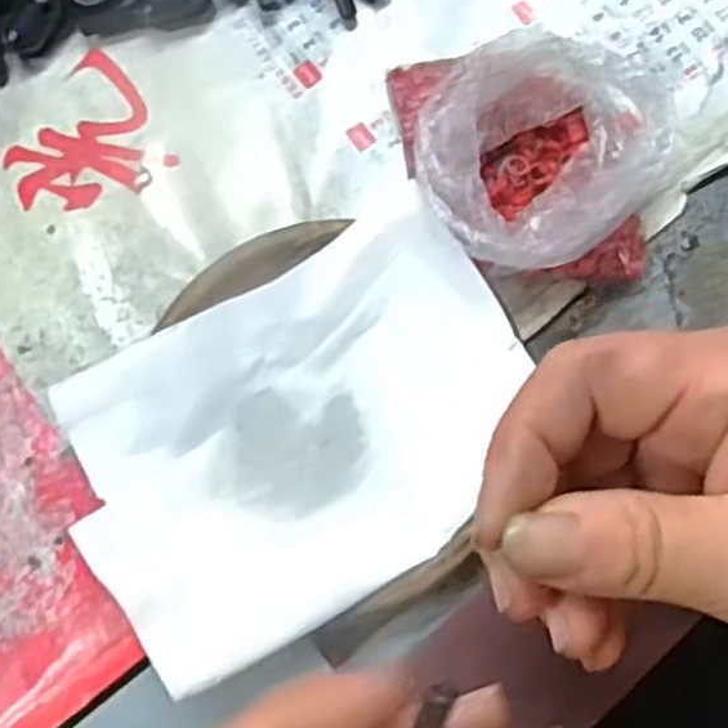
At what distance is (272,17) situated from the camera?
1.045 ft

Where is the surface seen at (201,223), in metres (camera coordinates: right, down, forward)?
(-0.051, -0.046, 0.313)

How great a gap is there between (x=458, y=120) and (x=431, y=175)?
0.070 ft

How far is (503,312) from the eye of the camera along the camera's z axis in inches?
10.92

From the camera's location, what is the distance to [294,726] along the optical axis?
0.644 ft

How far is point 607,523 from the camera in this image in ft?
0.658

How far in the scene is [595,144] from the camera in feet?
0.941

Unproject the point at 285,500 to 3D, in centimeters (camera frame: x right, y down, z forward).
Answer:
(-2.1, 3.8, 28.6)

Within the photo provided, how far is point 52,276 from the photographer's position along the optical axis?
313 mm

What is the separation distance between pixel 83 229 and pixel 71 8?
0.074m

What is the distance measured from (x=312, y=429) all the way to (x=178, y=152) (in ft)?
0.336

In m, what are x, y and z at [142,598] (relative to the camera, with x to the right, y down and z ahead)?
(-0.057, 0.060, 0.269)

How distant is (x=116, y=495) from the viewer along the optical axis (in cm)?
27.9

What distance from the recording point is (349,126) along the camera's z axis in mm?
311

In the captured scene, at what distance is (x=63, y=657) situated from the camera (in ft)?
0.974

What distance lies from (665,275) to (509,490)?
0.128m
